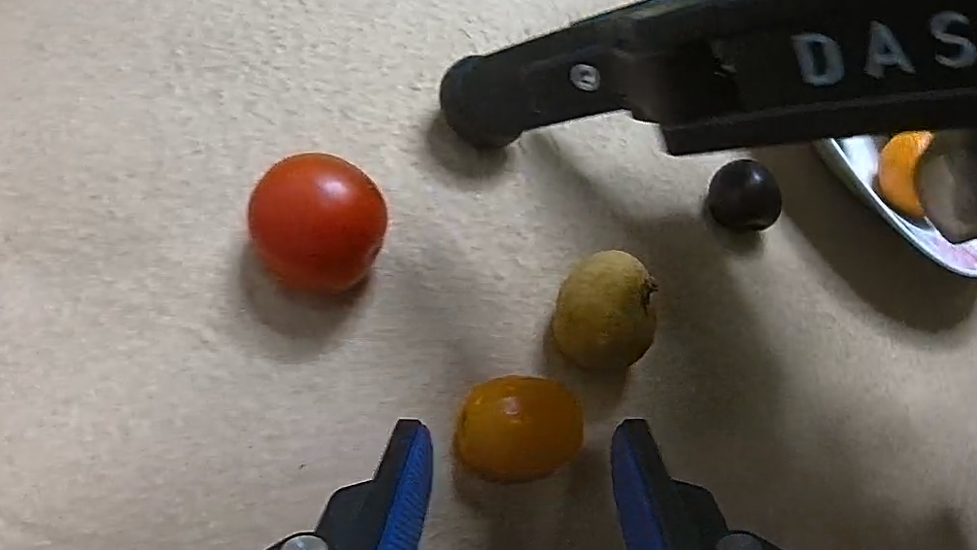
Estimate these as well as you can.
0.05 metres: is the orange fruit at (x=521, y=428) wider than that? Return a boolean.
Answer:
false
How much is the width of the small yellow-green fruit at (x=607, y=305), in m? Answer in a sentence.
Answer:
To fit around the small yellow-green fruit at (x=607, y=305), the fingers should spread 0.025 metres.
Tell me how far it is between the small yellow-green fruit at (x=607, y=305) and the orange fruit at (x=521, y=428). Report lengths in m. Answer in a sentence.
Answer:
The real-world distance between the small yellow-green fruit at (x=607, y=305) and the orange fruit at (x=521, y=428) is approximately 0.036 metres.
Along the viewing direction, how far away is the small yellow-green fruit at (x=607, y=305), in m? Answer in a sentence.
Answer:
In camera coordinates, the small yellow-green fruit at (x=607, y=305) has a depth of 0.138 metres.
